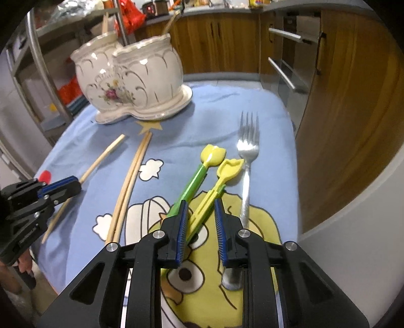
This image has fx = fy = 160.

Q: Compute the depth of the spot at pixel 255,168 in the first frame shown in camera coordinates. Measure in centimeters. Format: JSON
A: {"value_cm": 14.7}
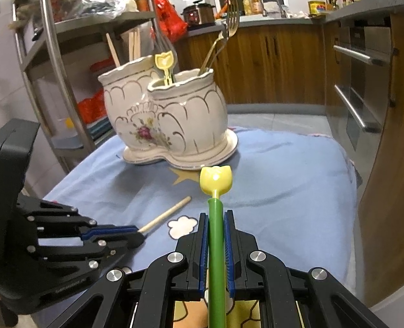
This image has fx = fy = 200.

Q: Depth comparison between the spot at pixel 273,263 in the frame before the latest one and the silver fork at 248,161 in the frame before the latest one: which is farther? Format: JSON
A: {"value": "silver fork at 248,161 in the frame before the latest one"}
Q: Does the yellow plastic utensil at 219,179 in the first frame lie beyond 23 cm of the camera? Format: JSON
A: {"value": false}
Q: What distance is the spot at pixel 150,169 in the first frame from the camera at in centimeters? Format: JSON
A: {"value_cm": 16.4}
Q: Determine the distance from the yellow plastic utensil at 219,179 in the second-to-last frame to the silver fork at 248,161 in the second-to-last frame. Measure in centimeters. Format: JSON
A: {"value_cm": 3.7}
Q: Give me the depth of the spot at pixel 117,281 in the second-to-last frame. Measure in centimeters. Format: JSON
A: {"value_cm": 4.8}
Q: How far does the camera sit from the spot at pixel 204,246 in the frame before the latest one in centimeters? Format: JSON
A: {"value_cm": 11.0}
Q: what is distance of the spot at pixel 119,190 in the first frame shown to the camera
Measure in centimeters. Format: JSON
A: {"value_cm": 15.1}
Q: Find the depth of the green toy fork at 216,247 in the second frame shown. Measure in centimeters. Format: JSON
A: {"value_cm": 10.0}
